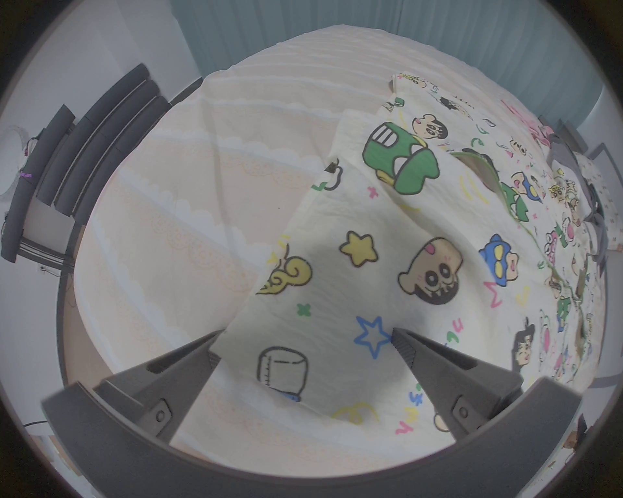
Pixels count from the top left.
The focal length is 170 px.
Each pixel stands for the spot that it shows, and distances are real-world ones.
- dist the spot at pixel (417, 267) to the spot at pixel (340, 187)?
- 2.7 inches.
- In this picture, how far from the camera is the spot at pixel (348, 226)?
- 3.8 inches.
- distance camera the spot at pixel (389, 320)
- 3.2 inches.
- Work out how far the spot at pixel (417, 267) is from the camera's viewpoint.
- 3.5 inches.
